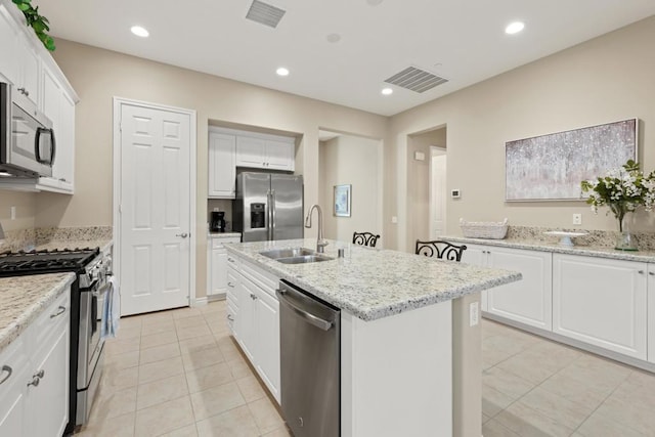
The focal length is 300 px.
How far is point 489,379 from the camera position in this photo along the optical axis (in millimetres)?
2246

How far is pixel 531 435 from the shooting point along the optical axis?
5.54 feet

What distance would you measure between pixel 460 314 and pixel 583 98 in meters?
3.17

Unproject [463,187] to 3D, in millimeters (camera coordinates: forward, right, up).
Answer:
(4359, 1963, 444)

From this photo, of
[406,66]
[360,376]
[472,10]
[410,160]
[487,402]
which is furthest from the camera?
[410,160]

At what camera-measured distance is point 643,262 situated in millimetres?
2350

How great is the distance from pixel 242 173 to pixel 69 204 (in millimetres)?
1930

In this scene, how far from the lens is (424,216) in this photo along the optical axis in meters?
5.65

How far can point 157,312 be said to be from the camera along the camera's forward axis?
3.65 meters

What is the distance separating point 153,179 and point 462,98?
14.1ft

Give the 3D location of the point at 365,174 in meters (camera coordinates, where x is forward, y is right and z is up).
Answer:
(6.32, 0.81, 0.92)

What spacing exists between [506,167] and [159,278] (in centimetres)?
452

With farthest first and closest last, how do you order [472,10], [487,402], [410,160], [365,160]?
[365,160] → [410,160] → [472,10] → [487,402]

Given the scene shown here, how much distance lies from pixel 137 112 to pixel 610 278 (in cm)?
500

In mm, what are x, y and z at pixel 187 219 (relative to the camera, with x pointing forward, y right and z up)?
(3805, -1765, -13)

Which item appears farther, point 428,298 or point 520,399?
point 520,399

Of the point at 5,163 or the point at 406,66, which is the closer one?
the point at 5,163

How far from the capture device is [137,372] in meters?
2.34

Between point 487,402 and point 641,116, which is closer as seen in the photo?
point 487,402

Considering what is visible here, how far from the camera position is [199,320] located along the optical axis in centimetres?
340

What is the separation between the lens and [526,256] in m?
3.05

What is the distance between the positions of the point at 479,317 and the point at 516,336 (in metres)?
2.00

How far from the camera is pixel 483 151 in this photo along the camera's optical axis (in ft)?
13.4
